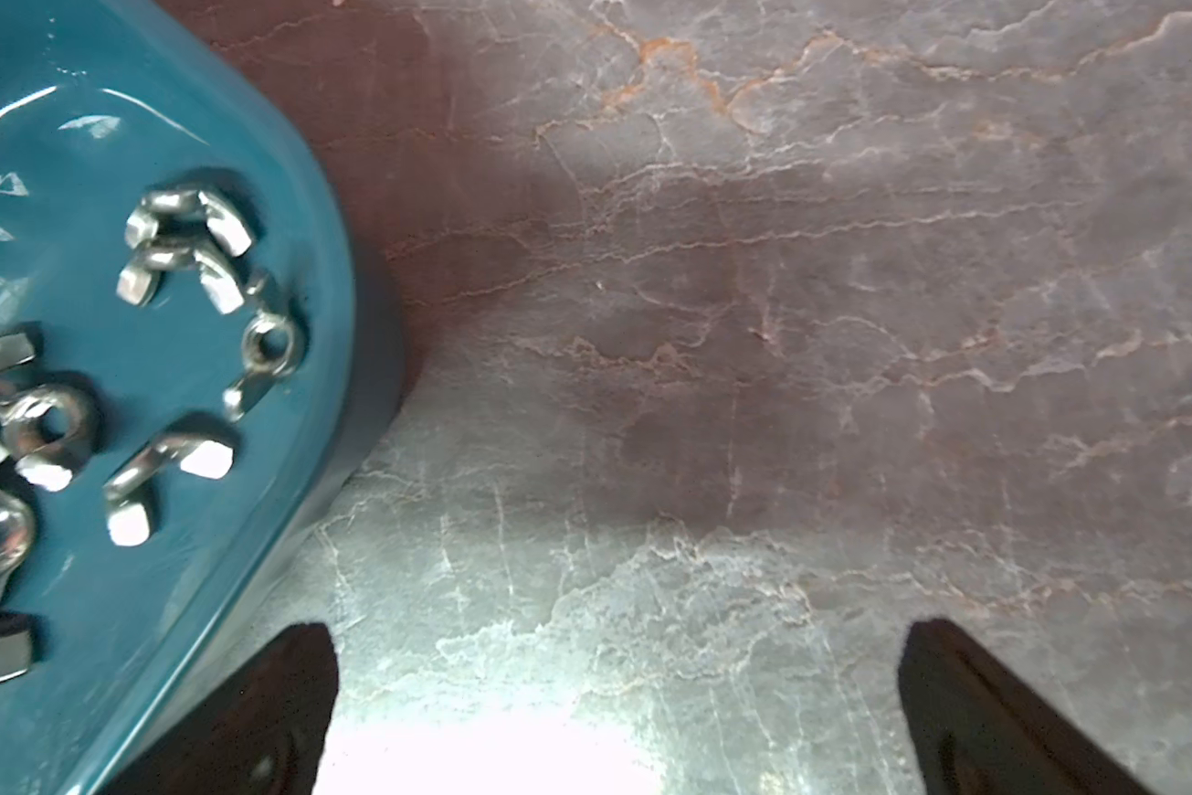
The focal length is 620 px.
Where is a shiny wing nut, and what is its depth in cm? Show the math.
Pixel: (49, 461)
Edges: (8, 414), (89, 454)
Size in the image = √((89 − 8)² + (454 − 414)²) = 90 px
True size ≈ 2.4 cm
Distance from the camera = focal length × true size / size in the image = 620 × 2.4 / 90 = 16.5 cm
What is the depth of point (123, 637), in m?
0.160
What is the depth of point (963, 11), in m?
0.177
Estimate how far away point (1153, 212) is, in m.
0.170
